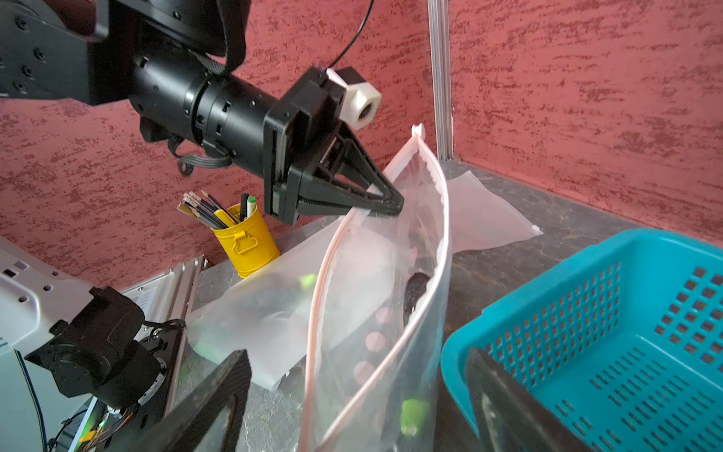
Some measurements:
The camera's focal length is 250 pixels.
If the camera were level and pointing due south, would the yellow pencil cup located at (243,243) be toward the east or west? east
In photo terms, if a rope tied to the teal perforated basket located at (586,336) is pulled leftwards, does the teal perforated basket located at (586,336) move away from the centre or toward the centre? toward the centre
